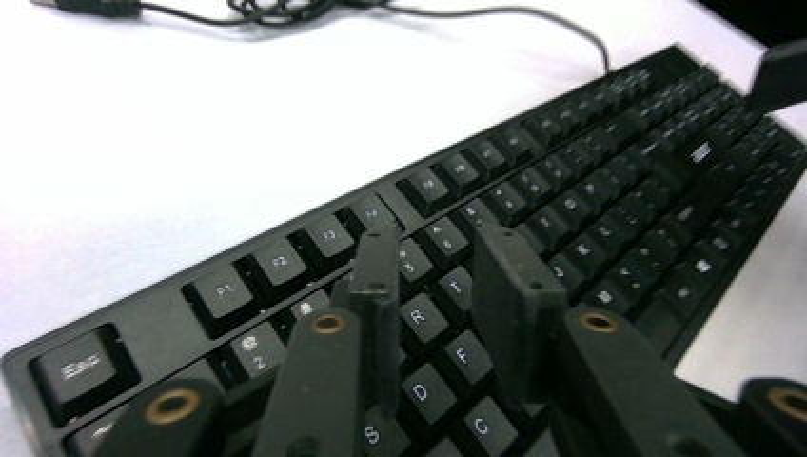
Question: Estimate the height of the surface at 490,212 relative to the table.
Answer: It's 2.2 cm up.

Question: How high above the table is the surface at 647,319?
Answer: Its height is 2.0 cm.

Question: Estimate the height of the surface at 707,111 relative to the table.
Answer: It's 2.0 cm up.

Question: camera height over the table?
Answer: The camera is at 14.5 cm.

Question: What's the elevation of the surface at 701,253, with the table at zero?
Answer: Its height is 1.9 cm.

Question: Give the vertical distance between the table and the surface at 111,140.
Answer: Its height is 0.0 cm.

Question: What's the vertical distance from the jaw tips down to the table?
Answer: The drop is 5.2 cm.

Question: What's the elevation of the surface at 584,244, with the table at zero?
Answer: It's 2.1 cm up.

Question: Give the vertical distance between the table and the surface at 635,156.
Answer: It's 2.1 cm up.

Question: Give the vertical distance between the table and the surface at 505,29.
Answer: Its height is 0.0 cm.

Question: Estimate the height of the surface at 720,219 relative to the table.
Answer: Its height is 1.9 cm.

